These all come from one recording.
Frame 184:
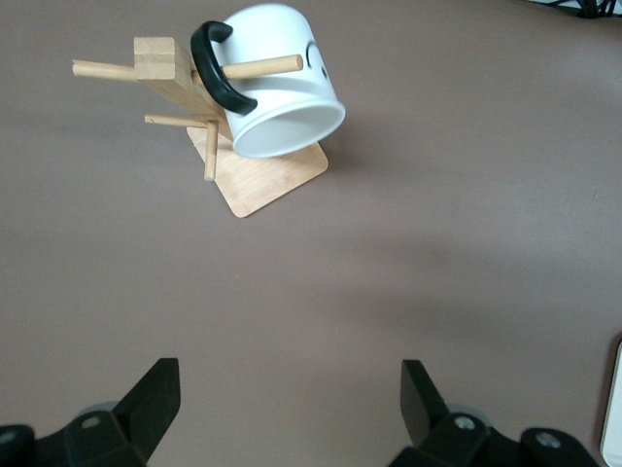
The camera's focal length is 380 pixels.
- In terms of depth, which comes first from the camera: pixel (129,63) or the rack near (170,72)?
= rack near (170,72)
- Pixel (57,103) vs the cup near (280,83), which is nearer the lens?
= cup near (280,83)
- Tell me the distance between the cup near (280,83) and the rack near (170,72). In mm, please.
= 71
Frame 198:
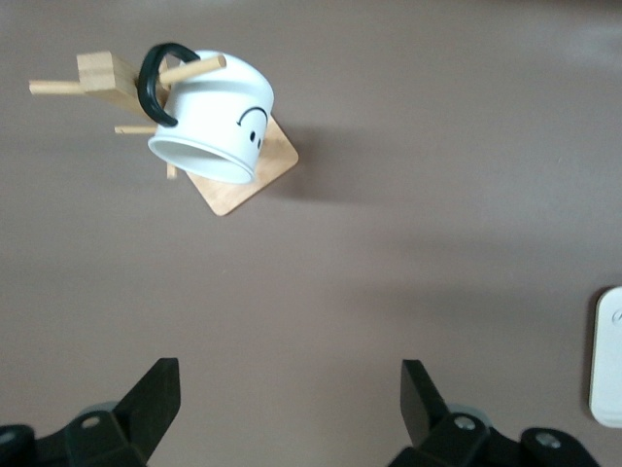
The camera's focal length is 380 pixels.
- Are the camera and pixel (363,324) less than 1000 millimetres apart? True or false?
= true
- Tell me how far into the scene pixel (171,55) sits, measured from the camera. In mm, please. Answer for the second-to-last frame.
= 225
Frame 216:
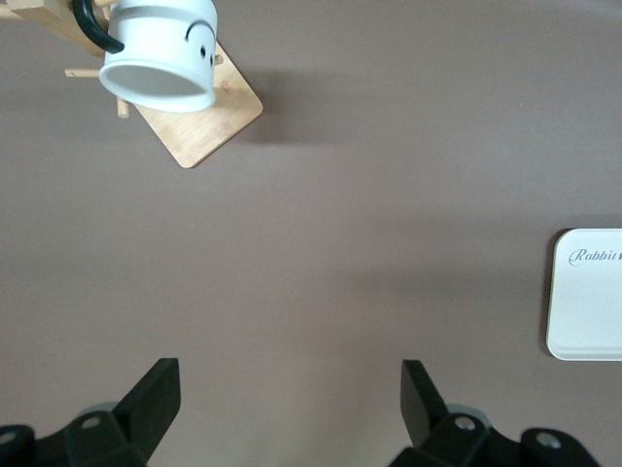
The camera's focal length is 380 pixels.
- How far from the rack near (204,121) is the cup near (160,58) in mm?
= 294
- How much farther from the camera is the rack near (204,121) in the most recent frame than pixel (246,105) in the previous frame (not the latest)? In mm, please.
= 278
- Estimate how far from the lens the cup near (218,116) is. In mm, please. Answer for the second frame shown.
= 291
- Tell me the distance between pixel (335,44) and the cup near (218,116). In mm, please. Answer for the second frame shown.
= 361
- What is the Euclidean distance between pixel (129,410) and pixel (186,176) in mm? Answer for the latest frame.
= 530
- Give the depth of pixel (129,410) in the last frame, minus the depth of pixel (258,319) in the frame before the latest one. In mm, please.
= -498
